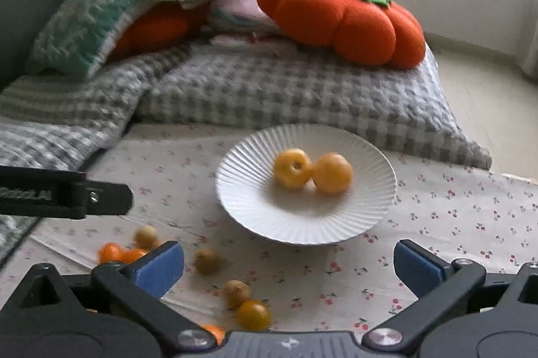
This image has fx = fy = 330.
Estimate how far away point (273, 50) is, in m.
0.631
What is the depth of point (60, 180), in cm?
12.3
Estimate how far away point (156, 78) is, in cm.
62.0
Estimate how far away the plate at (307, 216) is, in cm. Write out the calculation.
Actual size ≈ 21.3 cm
Opposite edges: (216, 184), (395, 184)
Size in pixels = 395 - 216 = 179 px
Distance from the camera = focal length × actual size / size in pixels = 330 × 21.3 / 179 = 39.3 cm
